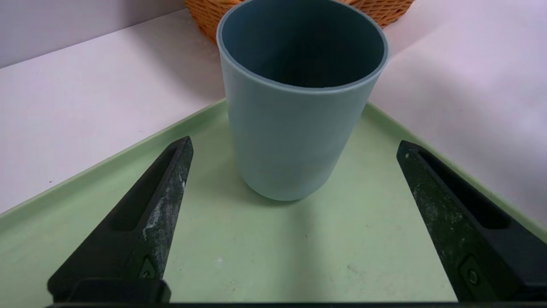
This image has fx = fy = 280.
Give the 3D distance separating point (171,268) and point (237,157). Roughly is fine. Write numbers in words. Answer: Seven centimetres
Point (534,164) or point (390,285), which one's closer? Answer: Point (390,285)
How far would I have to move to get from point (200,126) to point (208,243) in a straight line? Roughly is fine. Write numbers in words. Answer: Nine centimetres
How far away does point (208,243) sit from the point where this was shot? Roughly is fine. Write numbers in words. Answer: Seventeen centimetres
